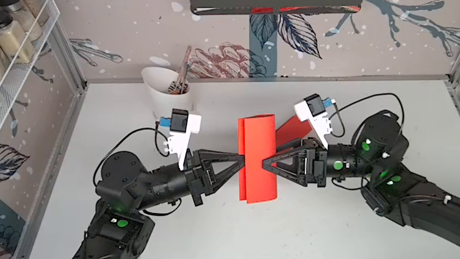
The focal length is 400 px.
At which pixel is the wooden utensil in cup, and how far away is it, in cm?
(176, 87), 111.1 cm
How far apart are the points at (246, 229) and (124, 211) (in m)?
0.40
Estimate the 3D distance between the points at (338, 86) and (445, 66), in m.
0.34
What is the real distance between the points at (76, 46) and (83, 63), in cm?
6.2
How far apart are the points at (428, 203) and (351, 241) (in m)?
0.38
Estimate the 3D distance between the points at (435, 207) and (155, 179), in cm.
42.4
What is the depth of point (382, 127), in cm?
61.6
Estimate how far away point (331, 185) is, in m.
0.70
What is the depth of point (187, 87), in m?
1.10
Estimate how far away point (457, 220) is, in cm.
53.3
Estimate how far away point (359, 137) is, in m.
0.64
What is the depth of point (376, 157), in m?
0.62
